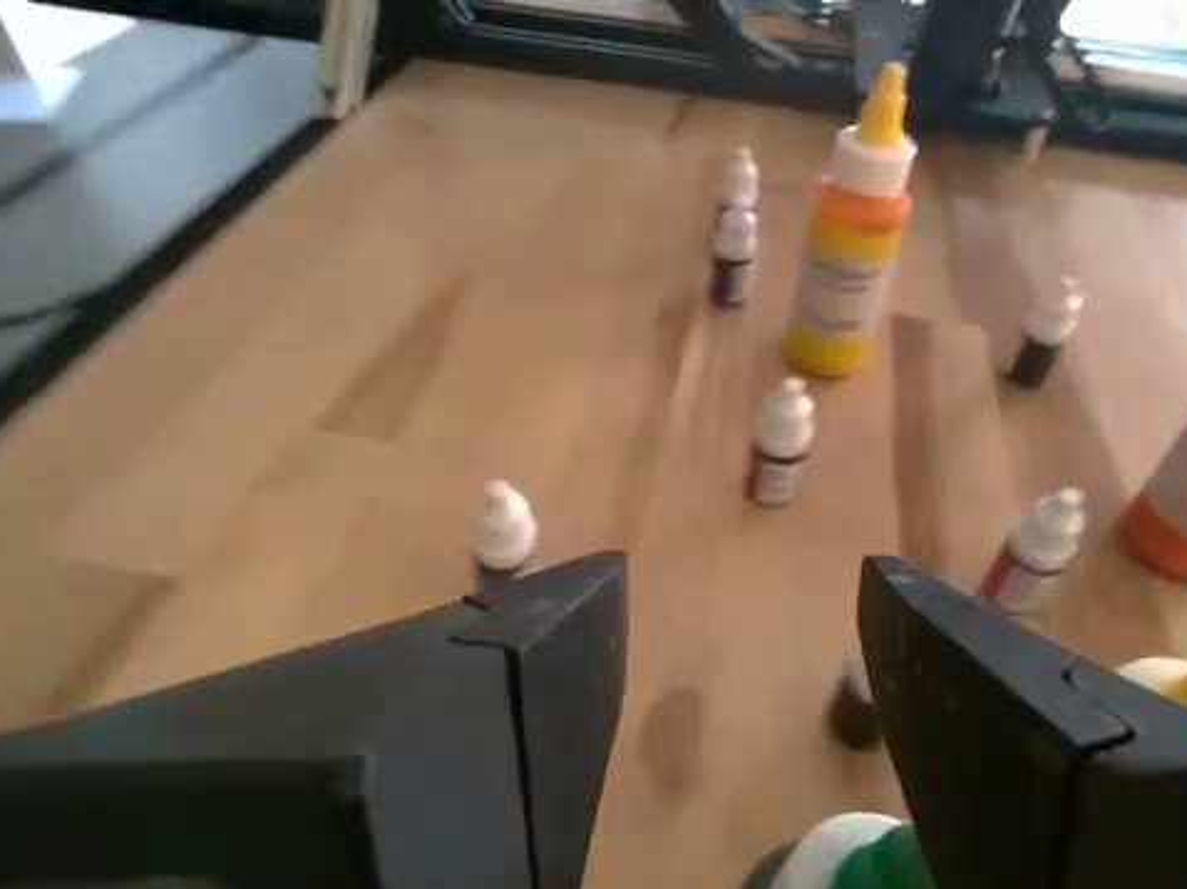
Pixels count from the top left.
[request] If the two vertical halves of the frame changed places, would the tall yellow bottle located at (865, 202) be found to the left of the centre line?
[reply] Yes
[request] What sign is the tall yellow bottle located at (865, 202)'s horizontal offset from centre if rightward counts as positive, positive or negative?
[reply] Positive
